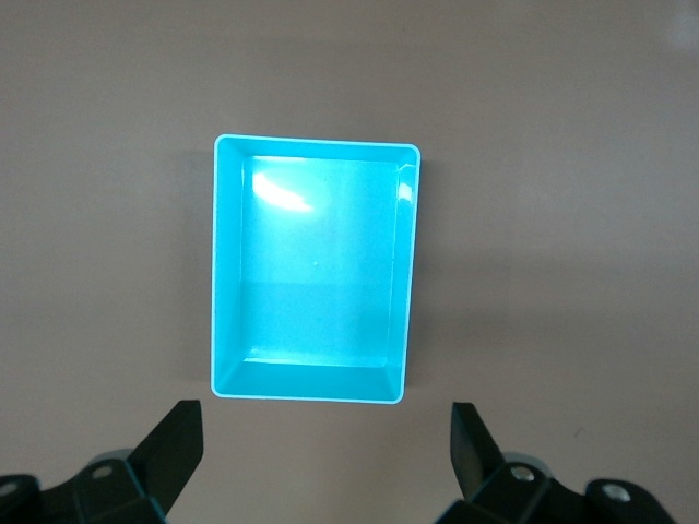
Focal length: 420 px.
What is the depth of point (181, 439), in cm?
13.6
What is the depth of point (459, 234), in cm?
61.4
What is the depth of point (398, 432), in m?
0.649
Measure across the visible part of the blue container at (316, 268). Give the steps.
Actual size ≈ 24.9 cm
Edge pixels: (213, 265), (411, 273)
Apparent size = √((411 - 213)² + (273 - 265)²) = 198 px
